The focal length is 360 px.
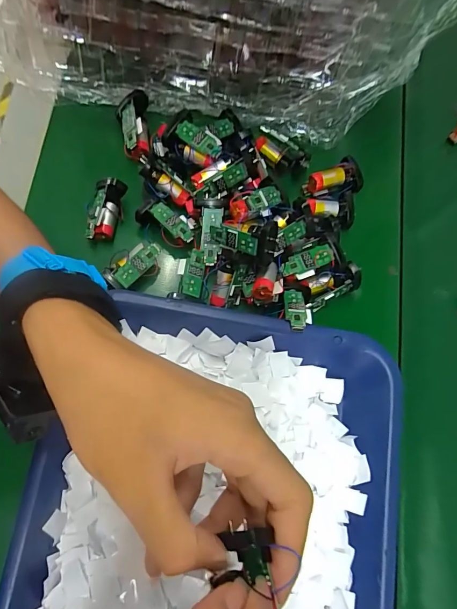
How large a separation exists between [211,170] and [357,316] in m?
0.182

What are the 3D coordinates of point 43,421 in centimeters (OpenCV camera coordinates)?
(-10.5, 6.7, 18.6)

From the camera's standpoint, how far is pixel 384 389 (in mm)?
272

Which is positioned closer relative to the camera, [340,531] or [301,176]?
[340,531]

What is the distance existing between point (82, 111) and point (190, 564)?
0.391 meters

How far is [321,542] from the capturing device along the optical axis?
0.245 meters

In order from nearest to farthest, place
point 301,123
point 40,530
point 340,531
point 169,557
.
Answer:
point 169,557, point 40,530, point 340,531, point 301,123

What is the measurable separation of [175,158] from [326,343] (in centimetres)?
20.4

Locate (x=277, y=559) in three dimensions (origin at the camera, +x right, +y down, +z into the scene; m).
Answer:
(0.020, 0.106, 0.137)

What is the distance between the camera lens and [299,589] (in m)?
0.227

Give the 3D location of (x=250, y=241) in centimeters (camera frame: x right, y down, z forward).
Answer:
(1.4, -4.3, 27.8)

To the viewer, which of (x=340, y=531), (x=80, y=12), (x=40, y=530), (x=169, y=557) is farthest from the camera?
(x=80, y=12)

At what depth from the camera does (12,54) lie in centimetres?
33.2

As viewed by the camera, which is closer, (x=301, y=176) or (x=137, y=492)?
(x=137, y=492)

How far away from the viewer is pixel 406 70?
34.0 centimetres

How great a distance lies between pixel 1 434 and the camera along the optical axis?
0.850 ft

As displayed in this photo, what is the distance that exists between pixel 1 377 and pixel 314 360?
223 millimetres

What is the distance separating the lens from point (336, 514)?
25.2cm

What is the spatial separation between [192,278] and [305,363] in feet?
0.372

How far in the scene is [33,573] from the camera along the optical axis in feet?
0.653

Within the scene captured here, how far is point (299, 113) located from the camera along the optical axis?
36.8cm

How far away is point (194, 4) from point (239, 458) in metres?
0.301

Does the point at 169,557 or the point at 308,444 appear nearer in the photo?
the point at 169,557
